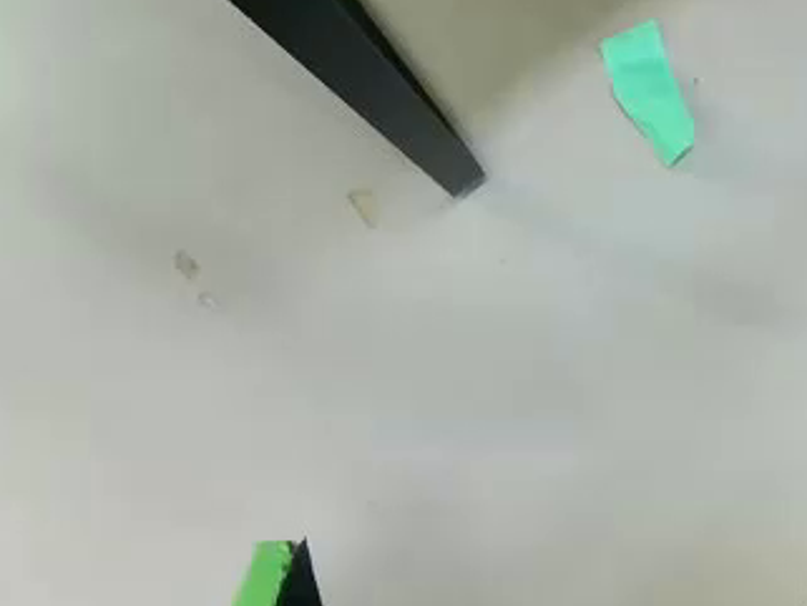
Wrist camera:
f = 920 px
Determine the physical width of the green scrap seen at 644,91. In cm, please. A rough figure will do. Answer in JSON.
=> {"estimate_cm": 2}
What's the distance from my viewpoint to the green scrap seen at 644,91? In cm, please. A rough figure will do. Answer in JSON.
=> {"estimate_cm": 25}
